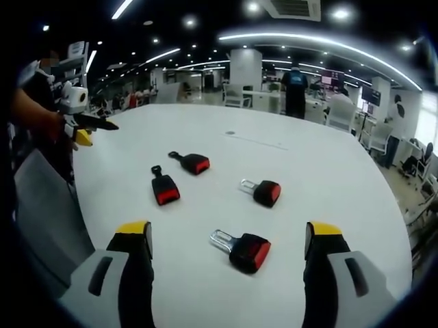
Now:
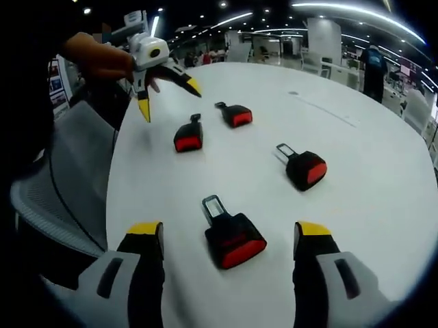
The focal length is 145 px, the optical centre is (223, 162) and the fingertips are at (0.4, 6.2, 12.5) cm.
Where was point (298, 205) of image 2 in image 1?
[271, 217]
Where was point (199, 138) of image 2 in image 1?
[177, 189]
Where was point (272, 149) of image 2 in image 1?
[237, 186]
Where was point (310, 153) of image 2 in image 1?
[267, 181]
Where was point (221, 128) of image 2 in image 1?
[185, 176]
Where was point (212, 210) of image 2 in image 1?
[224, 237]
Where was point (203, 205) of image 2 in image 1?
[211, 239]
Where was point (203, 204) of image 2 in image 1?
[211, 238]
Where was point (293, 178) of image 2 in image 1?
[261, 200]
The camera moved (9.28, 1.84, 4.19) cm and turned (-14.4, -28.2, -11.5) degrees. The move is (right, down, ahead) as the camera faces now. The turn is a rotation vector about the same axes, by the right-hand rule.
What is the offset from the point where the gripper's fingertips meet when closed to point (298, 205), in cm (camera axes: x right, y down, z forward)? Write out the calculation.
Match in image 1: (271, 217)
Lens distortion: too large to triangulate
Depth by eye ≈ 16.2 cm
Right of the camera ≈ 9.5 cm
Down from the camera ≈ 5.5 cm
Offset = (right, down, depth) - fingertips = (9.5, 5.5, 16.2) - (0.4, 6.2, 12.5) = (9.1, -0.7, 3.7) cm
Would closing now pinch that exact spot? no
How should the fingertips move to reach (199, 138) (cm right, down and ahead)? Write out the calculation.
Match in image 1: (177, 189)
Lens distortion: small
Without the rotation = (177, 189) rotated by (14.4, 28.2, 11.5) degrees = (250, 149)
Disparity in x = 250 - 199 = 51 px
Pixels from centre = 250 - 223 = 27 px
Depth = (focal length · move right - pixels from centre · move ahead) / disparity = (145 · 9.28 - 27 · 4.19) / 51 = (1345.6 - 113.13) / 51 = 1232.47 / 51 = 24.2 cm
Right of the camera = (x - centre x) · depth / focal length = (199 - 223) · 24.2 / 145 = -4.0 cm
Down from the camera = (y - centre y) · depth / focal length = (138 - 162) · 24.2 / 145 = -4.0 cm
Offset = (right, down, depth) - fingertips = (-4.0, -4.0, 24.2) - (0.4, 6.2, 12.5) = (-4.4, -10.2, 11.7) cm
Would closing now pinch that exact spot? no
